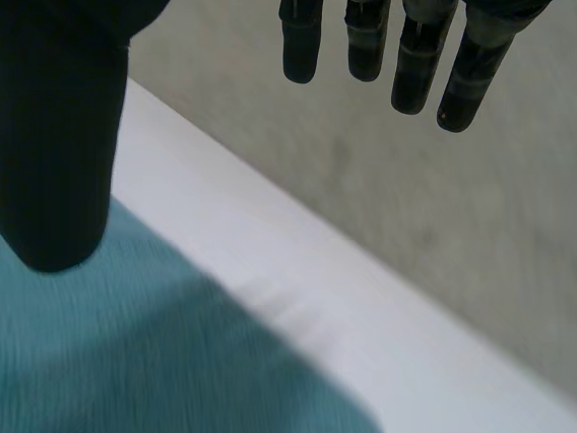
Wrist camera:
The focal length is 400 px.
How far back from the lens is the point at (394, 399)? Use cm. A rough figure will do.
37 cm from the camera.
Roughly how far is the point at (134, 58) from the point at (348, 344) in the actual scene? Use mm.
Approximately 680 mm.
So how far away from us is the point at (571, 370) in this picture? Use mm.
527 mm, roughly.
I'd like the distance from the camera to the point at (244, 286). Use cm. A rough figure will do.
41 cm or so.
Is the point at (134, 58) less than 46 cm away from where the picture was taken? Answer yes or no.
No.
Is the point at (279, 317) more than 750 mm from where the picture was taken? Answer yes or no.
No.
